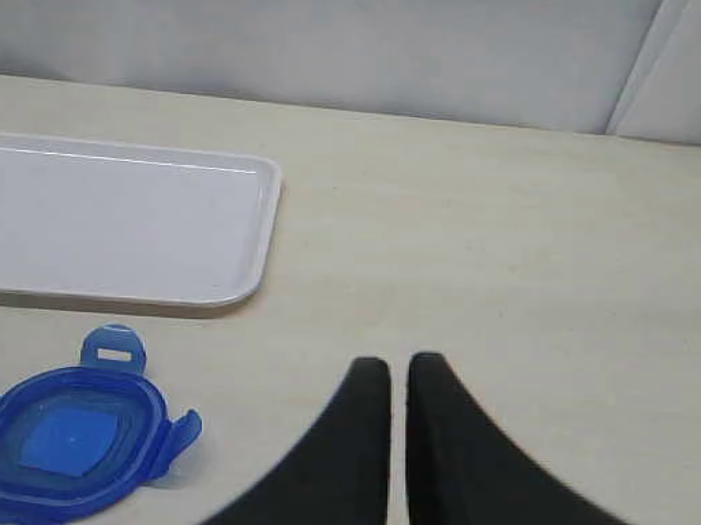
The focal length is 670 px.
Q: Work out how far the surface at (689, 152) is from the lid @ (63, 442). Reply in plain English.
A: My estimate is 65.0 cm.
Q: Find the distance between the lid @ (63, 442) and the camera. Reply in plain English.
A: Looks like 33.1 cm.
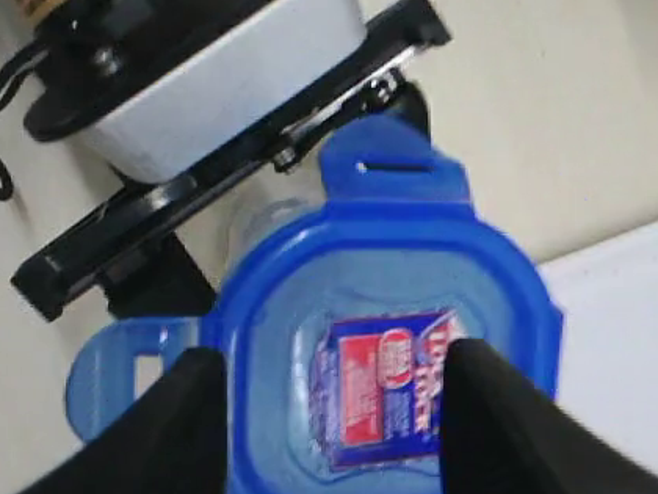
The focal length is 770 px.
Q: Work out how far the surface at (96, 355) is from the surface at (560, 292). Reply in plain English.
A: My estimate is 26.0 cm.
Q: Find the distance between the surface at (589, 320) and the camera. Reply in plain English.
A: Looks like 37.7 cm.
